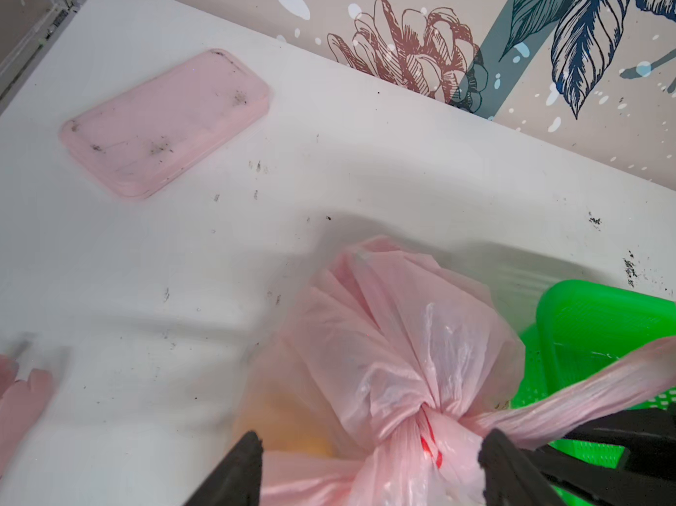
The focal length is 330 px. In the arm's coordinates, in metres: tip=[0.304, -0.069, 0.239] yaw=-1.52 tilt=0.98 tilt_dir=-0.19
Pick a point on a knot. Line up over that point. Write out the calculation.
Knot: at (411, 423)
Spot straight below the gripper: (279, 442)
Offset right in the picture: about 0.054 m
Offset up in the picture: about 0.009 m
Picture right, in the arm's axes = (cos(yaw), sin(yaw)) = (cos(-1.52), sin(-1.52)) = (0.051, -0.999)
Picture up, in the arm's axes = (-sin(yaw), cos(yaw)) = (0.999, 0.051)
Move = offset right * picture right + offset up * picture up = 0.054 * (0.051, -0.999) + 0.009 * (0.999, 0.051) = (0.012, -0.053) m
New position = tip + move = (0.304, -0.069) + (0.012, -0.053) = (0.316, -0.122) m
Distance to move = sqrt(0.012^2 + (-0.053)^2) = 0.054 m
Lined up before moving (within 0.02 m)? 0.054 >= 0.02, so no
